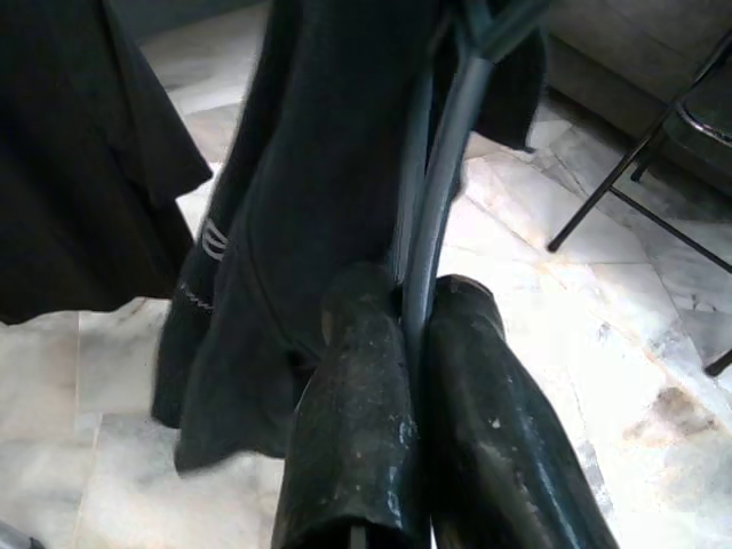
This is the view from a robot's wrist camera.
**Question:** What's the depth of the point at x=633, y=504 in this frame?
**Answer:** 31.7 inches

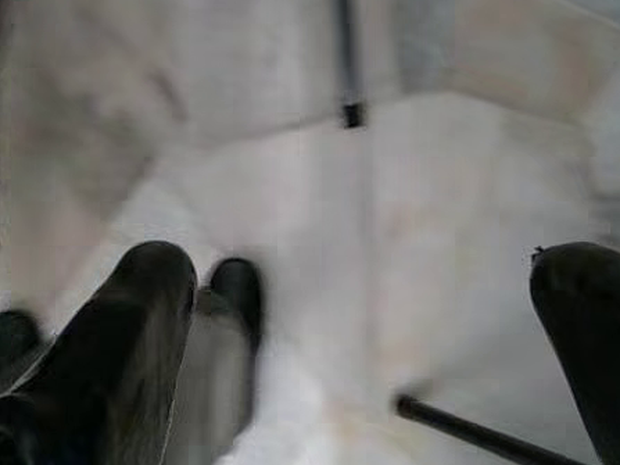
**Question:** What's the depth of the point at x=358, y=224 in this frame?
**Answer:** 25.2 inches

